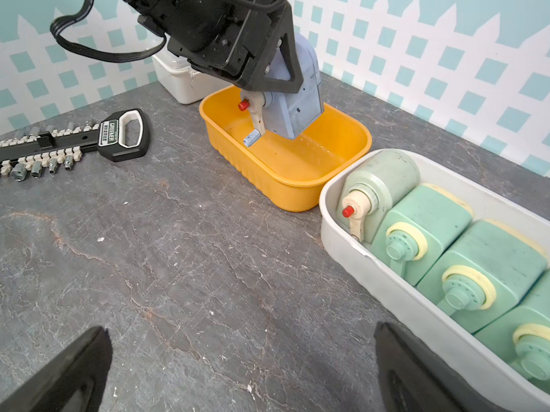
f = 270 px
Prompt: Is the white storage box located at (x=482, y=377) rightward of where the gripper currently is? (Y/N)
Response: Y

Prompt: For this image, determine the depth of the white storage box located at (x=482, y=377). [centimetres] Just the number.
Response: 21.3

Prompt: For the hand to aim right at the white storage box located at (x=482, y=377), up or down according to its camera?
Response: down

